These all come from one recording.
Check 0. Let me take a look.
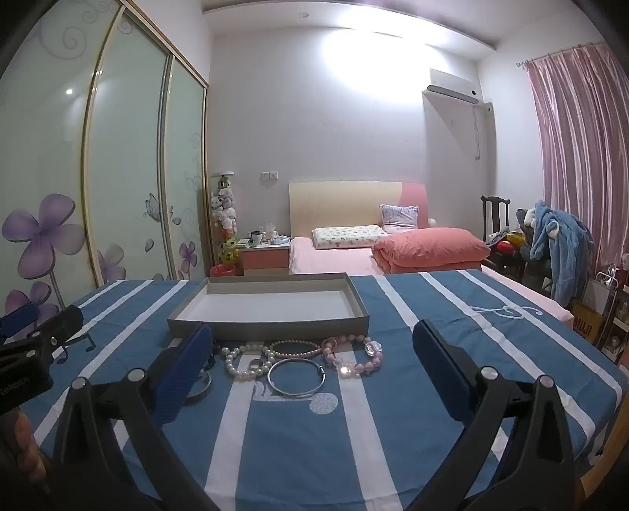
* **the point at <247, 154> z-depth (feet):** 8
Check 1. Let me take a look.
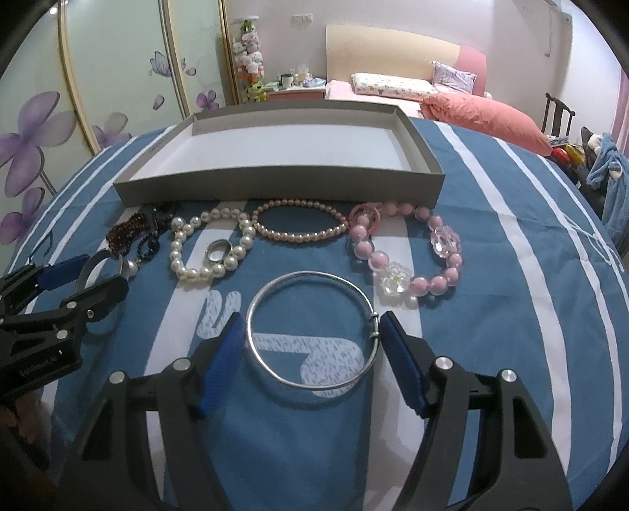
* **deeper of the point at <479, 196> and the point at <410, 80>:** point at <410, 80>
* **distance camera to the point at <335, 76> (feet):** 5
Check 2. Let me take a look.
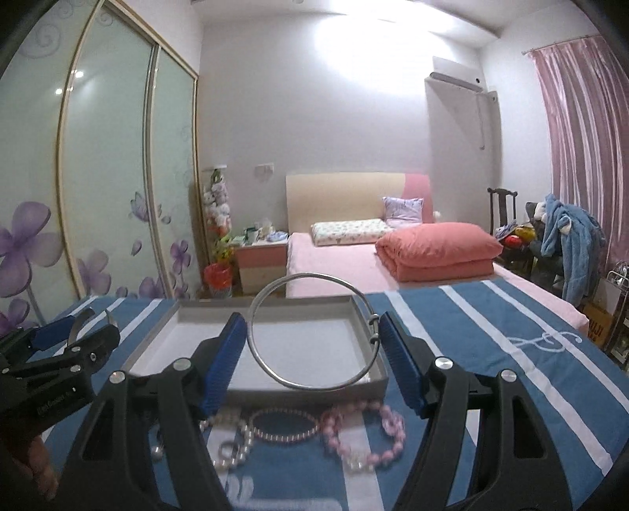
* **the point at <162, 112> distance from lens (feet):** 4
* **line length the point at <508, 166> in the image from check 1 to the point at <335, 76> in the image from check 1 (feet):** 7
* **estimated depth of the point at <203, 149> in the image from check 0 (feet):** 7
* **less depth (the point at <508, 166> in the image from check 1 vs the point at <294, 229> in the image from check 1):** point at <294, 229> in the image from check 1
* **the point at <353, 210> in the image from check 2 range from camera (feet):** 8
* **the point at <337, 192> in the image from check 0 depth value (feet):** 8
